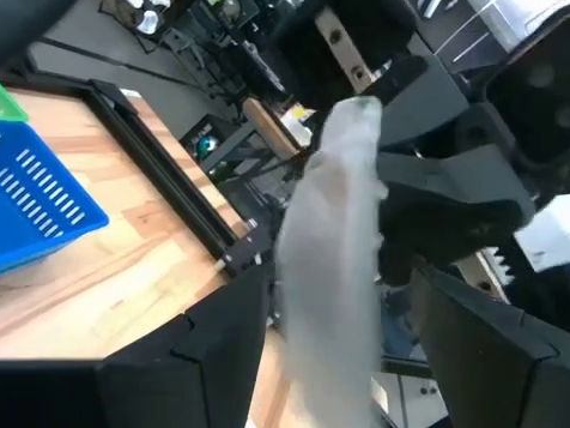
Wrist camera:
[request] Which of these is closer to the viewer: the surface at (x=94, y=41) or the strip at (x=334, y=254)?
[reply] The strip at (x=334, y=254).
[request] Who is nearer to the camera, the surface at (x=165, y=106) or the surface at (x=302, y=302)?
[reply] The surface at (x=302, y=302).
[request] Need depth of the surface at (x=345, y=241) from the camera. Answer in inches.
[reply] ~3.2in.
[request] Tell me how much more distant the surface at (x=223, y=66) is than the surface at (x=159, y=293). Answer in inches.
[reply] ~161.6in.
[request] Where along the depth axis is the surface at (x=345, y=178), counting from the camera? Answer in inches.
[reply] ~3.3in.
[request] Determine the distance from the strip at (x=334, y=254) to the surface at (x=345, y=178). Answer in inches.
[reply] ~0.7in.
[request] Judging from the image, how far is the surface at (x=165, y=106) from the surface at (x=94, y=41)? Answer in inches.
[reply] ~26.8in.
